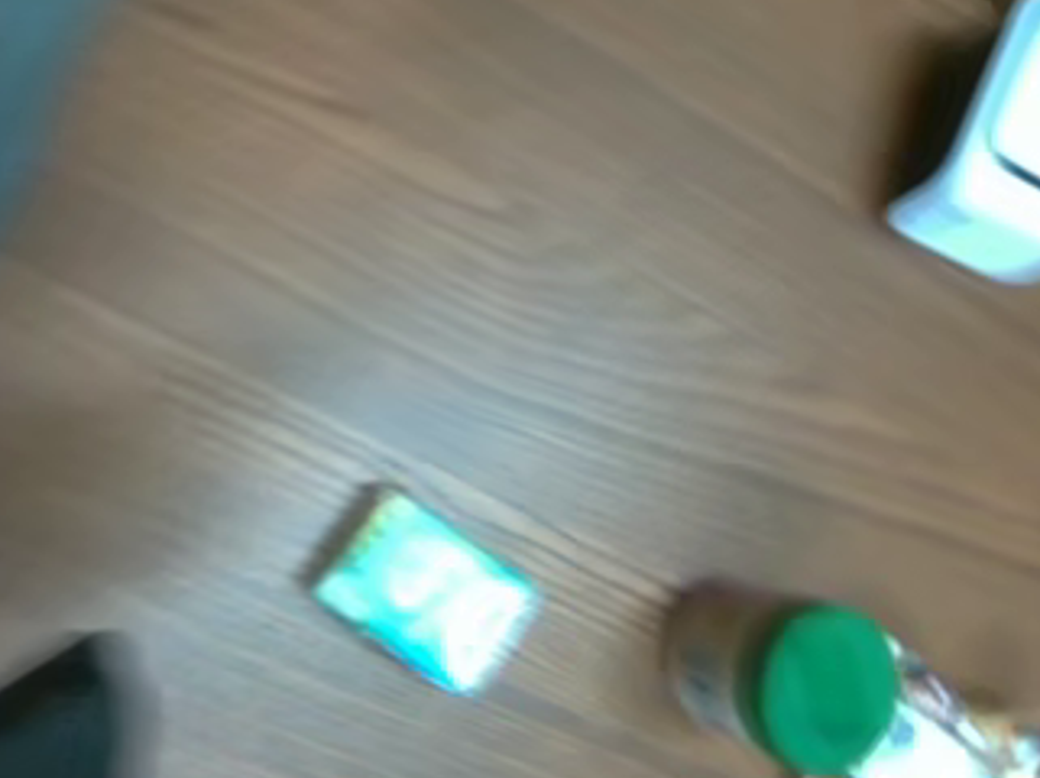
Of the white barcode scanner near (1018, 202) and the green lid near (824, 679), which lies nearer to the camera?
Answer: It looks like the green lid is nearer.
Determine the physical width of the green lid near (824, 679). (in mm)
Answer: 68 millimetres or so.
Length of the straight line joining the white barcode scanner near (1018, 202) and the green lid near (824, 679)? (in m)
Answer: ~0.251 metres
